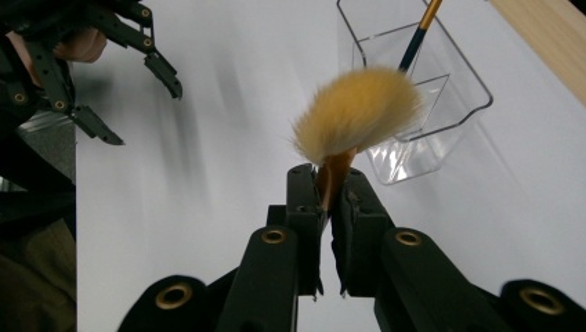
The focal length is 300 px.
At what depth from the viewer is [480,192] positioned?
260 mm

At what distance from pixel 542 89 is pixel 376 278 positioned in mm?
332

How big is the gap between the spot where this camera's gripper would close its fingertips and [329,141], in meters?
0.034

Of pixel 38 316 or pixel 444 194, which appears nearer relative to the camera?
pixel 444 194

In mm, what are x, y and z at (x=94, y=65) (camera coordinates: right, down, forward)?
(-254, -129, 382)

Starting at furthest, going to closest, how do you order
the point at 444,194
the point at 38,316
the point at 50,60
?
the point at 38,316
the point at 444,194
the point at 50,60

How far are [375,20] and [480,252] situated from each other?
21.1 cm

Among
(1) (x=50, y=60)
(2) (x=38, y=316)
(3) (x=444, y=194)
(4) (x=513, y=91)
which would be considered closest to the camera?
(1) (x=50, y=60)

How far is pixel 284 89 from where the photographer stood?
333mm

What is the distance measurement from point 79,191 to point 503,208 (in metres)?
0.407

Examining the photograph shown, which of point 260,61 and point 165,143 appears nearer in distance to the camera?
point 165,143

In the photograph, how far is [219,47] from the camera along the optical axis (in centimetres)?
36.9

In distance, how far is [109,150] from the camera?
329 mm

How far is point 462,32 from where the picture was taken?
334 mm

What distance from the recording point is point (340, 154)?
0.276ft

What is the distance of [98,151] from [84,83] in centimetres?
10.6

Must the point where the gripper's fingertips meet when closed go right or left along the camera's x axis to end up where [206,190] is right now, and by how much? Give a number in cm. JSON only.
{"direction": "left", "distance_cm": 9.3}

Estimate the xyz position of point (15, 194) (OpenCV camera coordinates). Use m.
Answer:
(-0.404, 0.041, 0.436)

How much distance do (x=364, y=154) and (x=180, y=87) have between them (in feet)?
0.574

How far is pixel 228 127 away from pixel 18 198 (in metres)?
0.359

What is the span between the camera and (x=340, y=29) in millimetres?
246

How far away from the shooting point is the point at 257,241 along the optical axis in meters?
0.070

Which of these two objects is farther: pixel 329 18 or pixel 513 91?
pixel 329 18

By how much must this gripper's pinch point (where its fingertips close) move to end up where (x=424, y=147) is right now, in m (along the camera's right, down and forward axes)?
(0.085, -0.020, 0.099)

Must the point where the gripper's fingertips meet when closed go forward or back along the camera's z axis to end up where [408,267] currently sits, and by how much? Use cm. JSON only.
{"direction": "back", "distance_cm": 5.2}

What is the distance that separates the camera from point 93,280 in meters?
0.274

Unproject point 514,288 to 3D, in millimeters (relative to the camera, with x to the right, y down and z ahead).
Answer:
(42, 23, 56)
